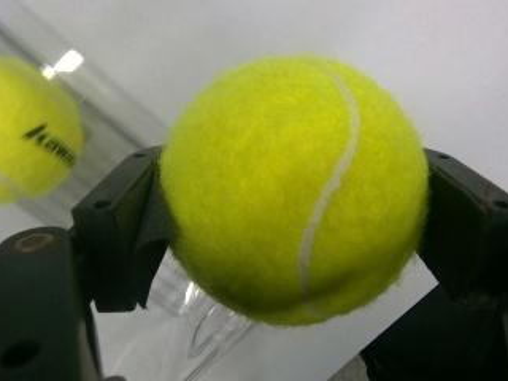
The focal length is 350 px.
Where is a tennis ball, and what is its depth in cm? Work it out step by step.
Position in the image: (7, 124)
Edge pixels: (7, 57), (7, 200)
Apparent size = 200 - 57 = 143 px
True size ≈ 5.9 cm
Distance = focal length · true size / apparent size = 350 · 5.9 / 143 = 14.4 cm
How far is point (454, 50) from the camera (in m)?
0.206
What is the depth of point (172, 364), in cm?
24.2
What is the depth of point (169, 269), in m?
0.225
